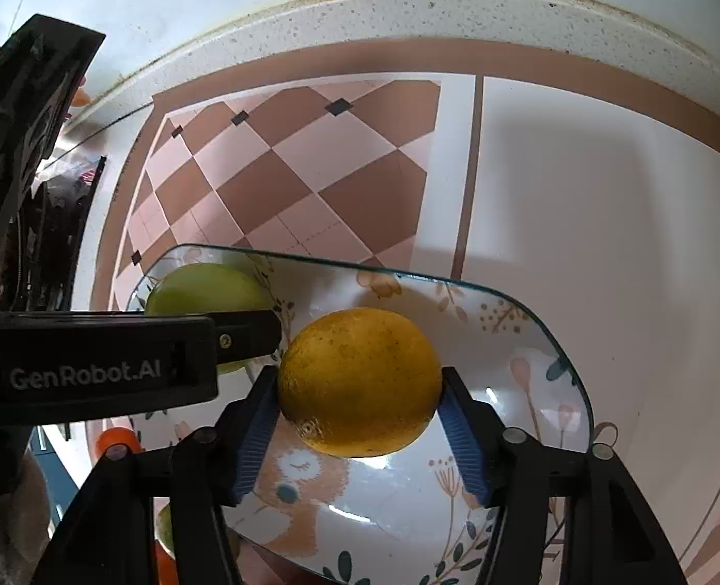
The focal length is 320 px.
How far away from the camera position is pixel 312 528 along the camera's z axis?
0.136 metres

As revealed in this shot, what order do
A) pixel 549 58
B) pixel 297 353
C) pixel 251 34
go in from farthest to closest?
pixel 251 34 → pixel 549 58 → pixel 297 353

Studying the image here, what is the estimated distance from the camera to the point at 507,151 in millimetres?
137

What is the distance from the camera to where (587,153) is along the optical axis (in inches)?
4.81

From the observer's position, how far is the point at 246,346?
11.7 centimetres

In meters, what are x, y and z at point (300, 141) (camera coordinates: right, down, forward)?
(-0.036, -0.092, 0.178)

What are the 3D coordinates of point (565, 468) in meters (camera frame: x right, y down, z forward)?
(0.054, 0.046, 0.061)

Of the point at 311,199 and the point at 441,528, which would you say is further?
the point at 311,199

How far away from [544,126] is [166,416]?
0.962 feet

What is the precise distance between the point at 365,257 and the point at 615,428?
0.507 feet

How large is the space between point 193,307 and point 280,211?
7.8 centimetres

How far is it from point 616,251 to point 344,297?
13.3 centimetres

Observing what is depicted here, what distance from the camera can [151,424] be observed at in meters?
0.174

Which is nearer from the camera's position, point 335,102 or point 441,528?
point 441,528

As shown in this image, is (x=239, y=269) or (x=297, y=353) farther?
(x=239, y=269)

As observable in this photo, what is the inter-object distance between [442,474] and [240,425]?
0.095 meters

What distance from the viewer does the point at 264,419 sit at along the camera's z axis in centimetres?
9.3

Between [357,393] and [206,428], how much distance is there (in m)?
0.045

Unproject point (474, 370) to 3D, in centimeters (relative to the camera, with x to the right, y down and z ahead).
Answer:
(4.8, 3.2, 12.3)

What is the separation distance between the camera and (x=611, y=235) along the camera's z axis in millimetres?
116

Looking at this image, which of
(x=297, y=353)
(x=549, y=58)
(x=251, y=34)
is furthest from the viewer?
(x=251, y=34)

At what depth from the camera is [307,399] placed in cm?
9.1

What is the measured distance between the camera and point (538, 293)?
0.418 feet
